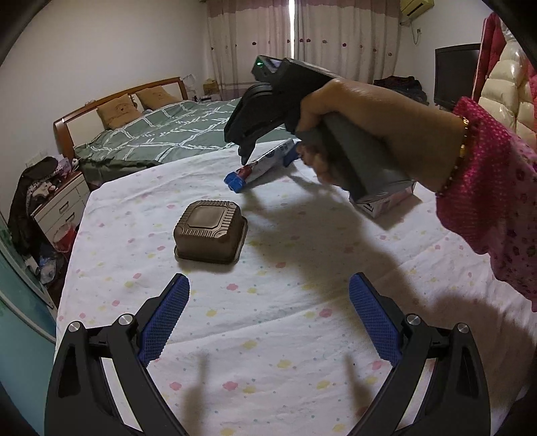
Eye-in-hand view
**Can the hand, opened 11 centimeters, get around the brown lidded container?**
yes

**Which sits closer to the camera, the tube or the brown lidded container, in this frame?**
the brown lidded container

